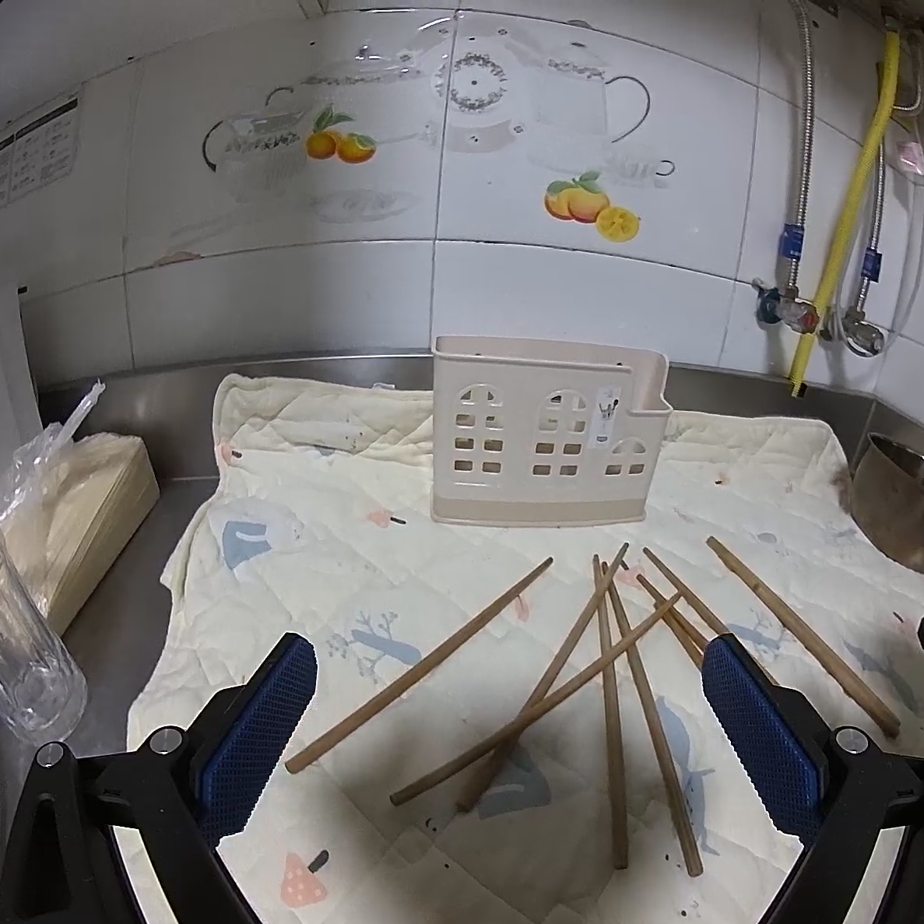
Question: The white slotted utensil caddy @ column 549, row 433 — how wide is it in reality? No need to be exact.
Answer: Approximately 19 centimetres.

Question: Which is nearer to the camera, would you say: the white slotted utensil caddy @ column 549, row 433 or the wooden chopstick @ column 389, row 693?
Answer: The wooden chopstick is nearer the lens.

